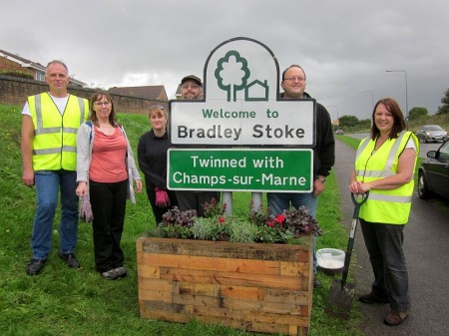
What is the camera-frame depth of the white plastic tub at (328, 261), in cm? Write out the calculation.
Edge pixels: (316, 258), (345, 258)
Real size parallel to the image plane ≈ 31.7 cm
Size in the image = 345 - 316 = 29 px
Focal length ≈ 410 px
Distance from the camera = focal length * real size / size in the image = 410 * 31.7 / 29 = 448.2 cm
